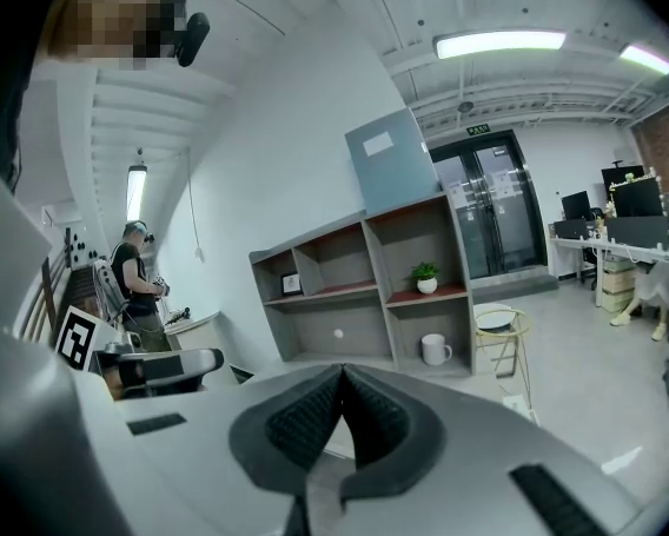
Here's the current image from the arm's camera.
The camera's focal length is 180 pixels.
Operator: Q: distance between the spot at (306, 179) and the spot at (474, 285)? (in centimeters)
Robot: roughly 319.3 cm
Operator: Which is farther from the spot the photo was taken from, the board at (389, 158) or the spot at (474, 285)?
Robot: the spot at (474, 285)
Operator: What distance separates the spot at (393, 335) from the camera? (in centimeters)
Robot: roughly 57.3 cm
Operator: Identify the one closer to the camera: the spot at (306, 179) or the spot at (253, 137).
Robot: the spot at (306, 179)
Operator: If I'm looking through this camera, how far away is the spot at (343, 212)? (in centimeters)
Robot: roughly 74.0 cm
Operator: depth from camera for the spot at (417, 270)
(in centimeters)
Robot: roughly 53.9 cm
